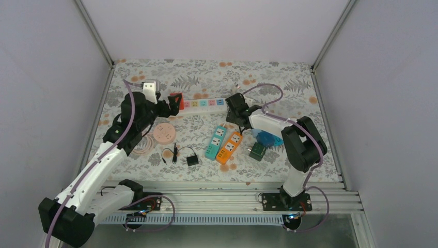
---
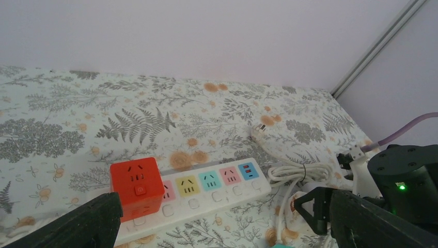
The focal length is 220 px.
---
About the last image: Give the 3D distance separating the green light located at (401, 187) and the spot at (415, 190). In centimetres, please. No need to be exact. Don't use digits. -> One centimetre.
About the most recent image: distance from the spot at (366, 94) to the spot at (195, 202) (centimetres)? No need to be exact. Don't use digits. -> Seventy-four centimetres.
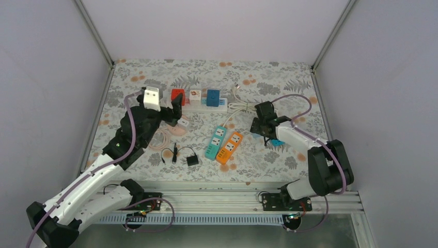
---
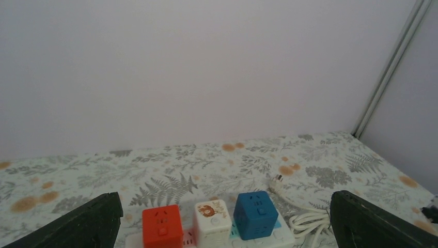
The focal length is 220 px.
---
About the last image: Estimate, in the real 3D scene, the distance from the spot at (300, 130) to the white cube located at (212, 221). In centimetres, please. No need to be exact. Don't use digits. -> Fifty-four centimetres.
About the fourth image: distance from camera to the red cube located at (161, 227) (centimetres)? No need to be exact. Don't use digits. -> Thirty-four centimetres.
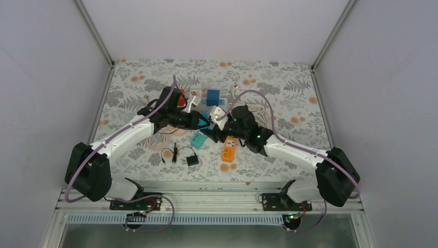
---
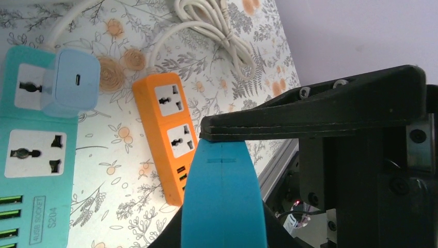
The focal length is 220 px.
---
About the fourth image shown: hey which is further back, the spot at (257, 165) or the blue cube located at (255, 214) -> The spot at (257, 165).
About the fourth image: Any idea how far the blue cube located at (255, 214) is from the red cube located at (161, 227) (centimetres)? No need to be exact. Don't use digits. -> Sixteen centimetres.
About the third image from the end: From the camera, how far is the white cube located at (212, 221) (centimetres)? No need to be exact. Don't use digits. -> Thirty-six centimetres.
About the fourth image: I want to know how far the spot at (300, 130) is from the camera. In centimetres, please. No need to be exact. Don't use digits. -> Seventy-nine centimetres.
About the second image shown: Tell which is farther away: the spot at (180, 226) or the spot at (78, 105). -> The spot at (78, 105).
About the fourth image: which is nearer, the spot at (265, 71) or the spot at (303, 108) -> The spot at (265, 71).
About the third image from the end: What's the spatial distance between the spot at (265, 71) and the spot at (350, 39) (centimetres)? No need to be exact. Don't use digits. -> Twenty-seven centimetres.
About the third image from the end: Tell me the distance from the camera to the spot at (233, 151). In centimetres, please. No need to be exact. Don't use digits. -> Sixty-eight centimetres.
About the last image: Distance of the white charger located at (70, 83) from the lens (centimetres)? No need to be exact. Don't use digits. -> Fifteen centimetres.
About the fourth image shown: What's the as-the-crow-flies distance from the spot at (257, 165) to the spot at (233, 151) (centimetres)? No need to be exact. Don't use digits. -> Nine centimetres.
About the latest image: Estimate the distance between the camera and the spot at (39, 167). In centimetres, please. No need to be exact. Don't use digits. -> Seventeen centimetres.
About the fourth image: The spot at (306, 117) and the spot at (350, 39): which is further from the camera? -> The spot at (306, 117).
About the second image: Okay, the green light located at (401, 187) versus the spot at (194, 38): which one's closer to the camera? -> The green light located at (401, 187).
